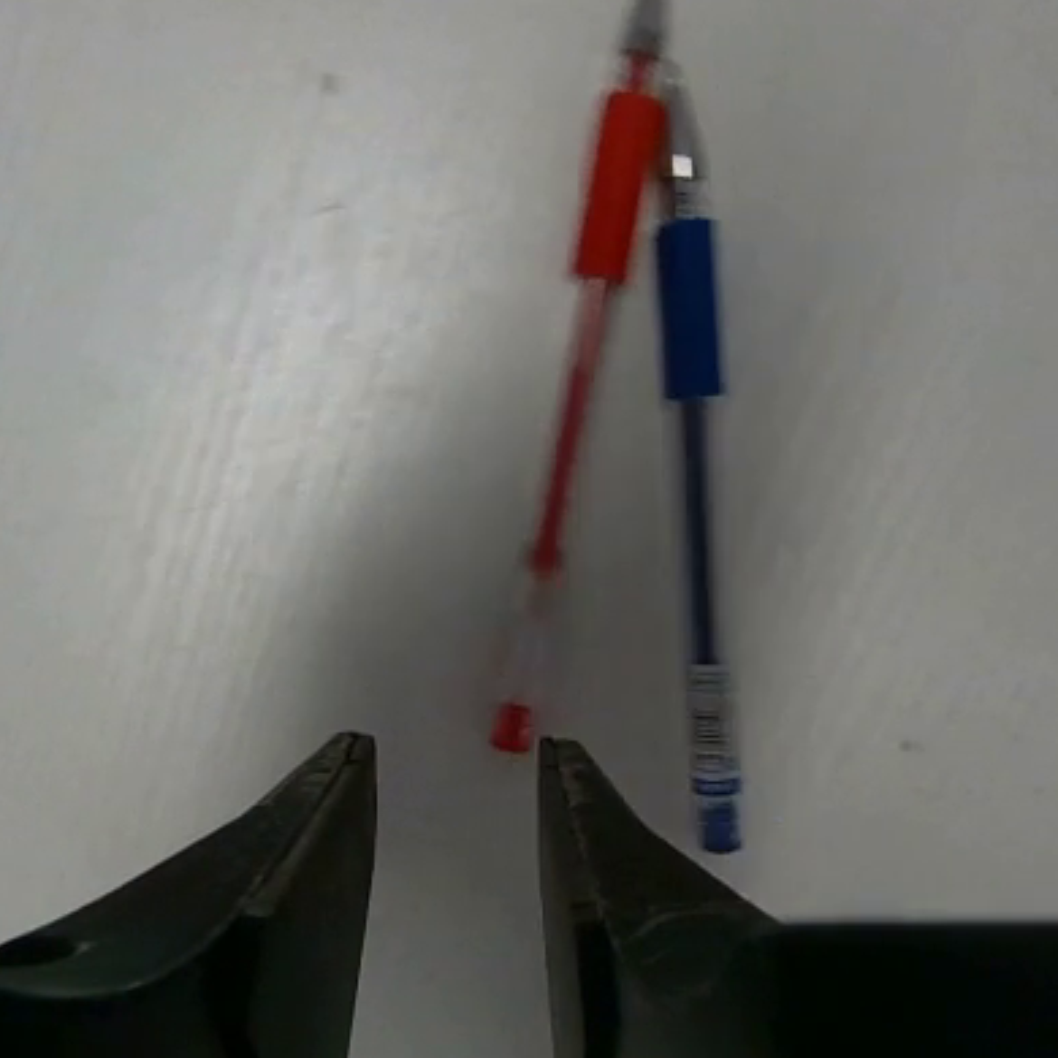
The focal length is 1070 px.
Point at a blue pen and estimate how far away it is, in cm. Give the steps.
Pixel: (684, 237)
Edge pixels: (672, 69), (724, 854)
Size in pixels = sqrt((724 - 672)^2 + (854 - 69)^2) = 787 px
True size ≈ 14.0 cm
Depth = focal length * true size / size in pixels = 1070 * 14.0 / 787 = 19.0 cm
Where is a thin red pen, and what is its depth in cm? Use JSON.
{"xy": [630, 128], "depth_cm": 17.3}
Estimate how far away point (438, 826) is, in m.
0.204
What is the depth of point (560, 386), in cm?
18.8
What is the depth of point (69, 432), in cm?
18.6
